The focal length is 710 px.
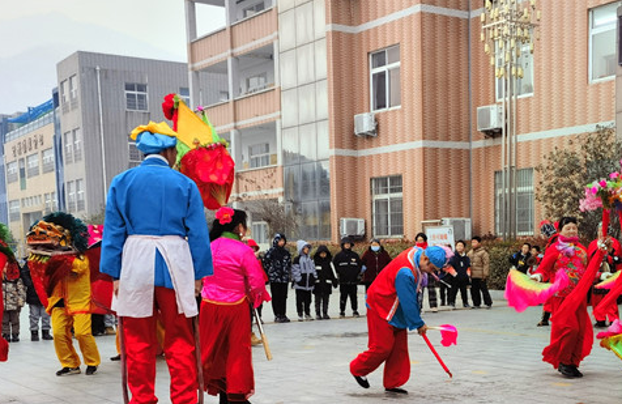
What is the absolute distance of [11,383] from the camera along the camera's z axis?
7.63m

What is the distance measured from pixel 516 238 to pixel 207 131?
15.1 m

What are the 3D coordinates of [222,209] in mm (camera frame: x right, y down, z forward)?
(-752, 66, 6067)

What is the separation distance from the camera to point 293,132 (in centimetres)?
2542

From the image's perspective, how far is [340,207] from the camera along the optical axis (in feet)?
78.0

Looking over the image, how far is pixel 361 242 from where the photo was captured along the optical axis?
23258 mm

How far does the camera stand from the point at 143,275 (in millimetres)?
4115

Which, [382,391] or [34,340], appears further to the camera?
[34,340]

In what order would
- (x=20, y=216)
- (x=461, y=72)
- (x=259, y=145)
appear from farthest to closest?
(x=20, y=216), (x=259, y=145), (x=461, y=72)

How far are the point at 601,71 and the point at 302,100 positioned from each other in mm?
10254

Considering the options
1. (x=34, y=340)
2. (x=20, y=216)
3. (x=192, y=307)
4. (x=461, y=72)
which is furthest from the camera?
(x=20, y=216)

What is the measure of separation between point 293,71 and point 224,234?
19739 millimetres

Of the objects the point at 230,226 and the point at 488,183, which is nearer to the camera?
the point at 230,226

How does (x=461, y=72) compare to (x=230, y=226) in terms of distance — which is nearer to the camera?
(x=230, y=226)

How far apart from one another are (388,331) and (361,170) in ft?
57.4

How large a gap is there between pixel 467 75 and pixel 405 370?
55.4ft

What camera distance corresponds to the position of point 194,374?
14.0ft

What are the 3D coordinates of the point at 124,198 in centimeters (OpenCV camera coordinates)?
(-110, -2, 422)

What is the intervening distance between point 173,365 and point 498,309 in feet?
38.5

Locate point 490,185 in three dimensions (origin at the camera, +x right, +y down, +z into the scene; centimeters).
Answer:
(536, -51, 2119)

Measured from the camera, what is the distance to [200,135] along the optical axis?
5622 millimetres

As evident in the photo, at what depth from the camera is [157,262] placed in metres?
4.15

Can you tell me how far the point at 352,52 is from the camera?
77.6 ft
